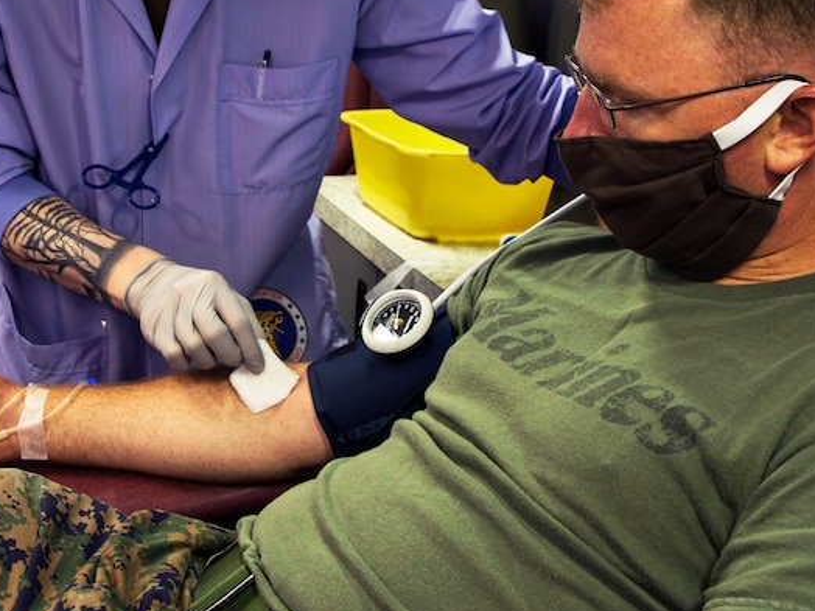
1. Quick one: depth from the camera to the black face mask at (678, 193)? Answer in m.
1.018
